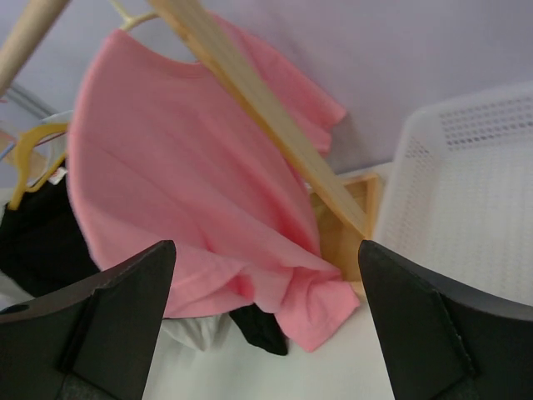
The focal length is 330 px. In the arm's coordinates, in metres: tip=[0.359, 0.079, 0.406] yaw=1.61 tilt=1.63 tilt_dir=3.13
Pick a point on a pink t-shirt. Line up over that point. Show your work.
Pink t-shirt: pixel (171, 162)
Going straight down, the gripper lands: below the image
Error right in the image ≈ -0.132 m
Error up in the image ≈ 0.173 m
Image right, in the arm's axes = (cos(yaw), sin(yaw)) = (cos(1.61), sin(1.61)) = (-0.039, 0.999)
Image up, in the arm's axes = (-sin(yaw), cos(yaw)) = (-0.999, -0.039)
Move = error right · image right + error up · image up = -0.132 · (-0.039, 0.999) + 0.173 · (-0.999, -0.039) = (-0.168, -0.139) m
Goal = tip + move = (0.359, 0.079) + (-0.168, -0.139) = (0.191, -0.060) m
Distance to move = √((-0.168)² + (-0.139)²) = 0.218 m
Lined up already (within 0.02 m)? 0.218 ≥ 0.02, so no
